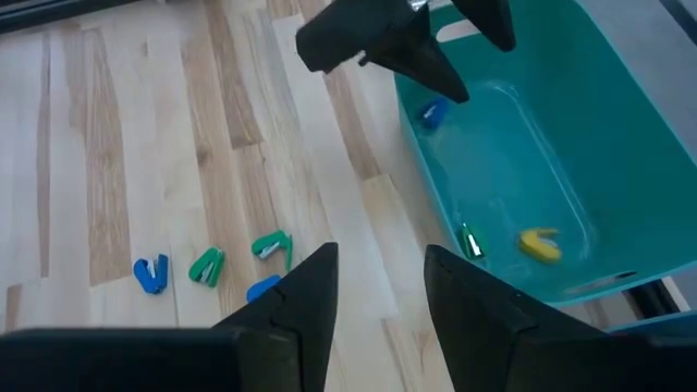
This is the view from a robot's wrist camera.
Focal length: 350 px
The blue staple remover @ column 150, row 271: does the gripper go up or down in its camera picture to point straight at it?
Down, as the camera sees it.
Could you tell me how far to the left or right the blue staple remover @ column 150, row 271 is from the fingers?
Looks like 218mm left.
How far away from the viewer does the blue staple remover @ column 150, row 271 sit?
Estimated at 366mm.
